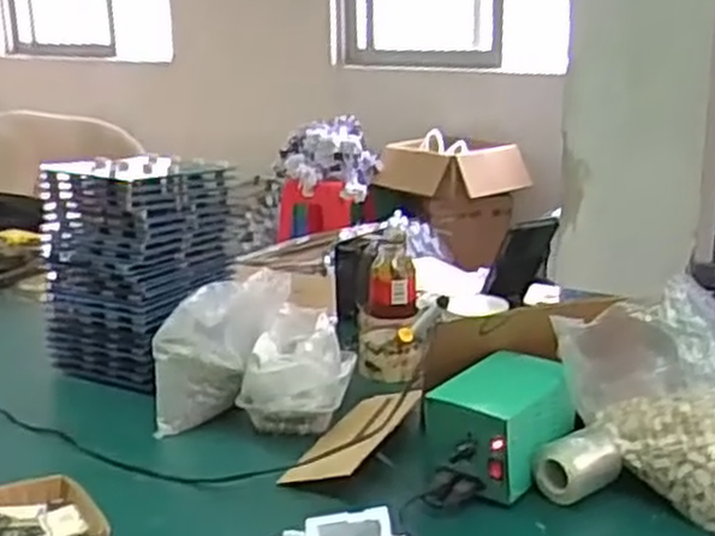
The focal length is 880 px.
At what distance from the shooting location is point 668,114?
1780 millimetres

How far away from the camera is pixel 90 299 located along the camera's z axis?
1.037 meters

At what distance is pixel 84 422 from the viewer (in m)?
1.046

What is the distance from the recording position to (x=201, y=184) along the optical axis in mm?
1087

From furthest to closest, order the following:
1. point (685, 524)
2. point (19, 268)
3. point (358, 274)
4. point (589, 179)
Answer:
point (589, 179), point (19, 268), point (358, 274), point (685, 524)

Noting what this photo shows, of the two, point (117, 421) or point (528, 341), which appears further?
point (117, 421)

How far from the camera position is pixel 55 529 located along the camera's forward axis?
0.748m

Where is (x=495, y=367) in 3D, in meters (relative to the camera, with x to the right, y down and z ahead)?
(0.133, 0.096, 0.844)

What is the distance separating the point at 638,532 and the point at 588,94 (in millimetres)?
1377

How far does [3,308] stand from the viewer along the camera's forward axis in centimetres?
137.2

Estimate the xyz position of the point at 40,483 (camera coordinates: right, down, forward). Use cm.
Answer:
(-28.3, 19.3, 79.5)

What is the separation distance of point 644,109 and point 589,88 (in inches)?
6.03

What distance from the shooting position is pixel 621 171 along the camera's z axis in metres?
1.910

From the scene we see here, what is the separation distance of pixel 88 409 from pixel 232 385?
21.8 centimetres

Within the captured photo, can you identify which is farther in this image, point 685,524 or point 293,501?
point 293,501

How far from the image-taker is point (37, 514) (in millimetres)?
767

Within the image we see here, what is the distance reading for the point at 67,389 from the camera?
1.066m

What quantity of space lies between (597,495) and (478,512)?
4.42 inches

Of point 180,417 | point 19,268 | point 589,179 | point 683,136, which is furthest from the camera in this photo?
point 589,179

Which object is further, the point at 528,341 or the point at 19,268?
the point at 19,268

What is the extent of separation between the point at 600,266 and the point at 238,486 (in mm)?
1381

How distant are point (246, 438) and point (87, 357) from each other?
0.775 feet

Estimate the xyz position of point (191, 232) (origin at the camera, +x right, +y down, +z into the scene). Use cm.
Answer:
(-20.0, -4.3, 107.0)
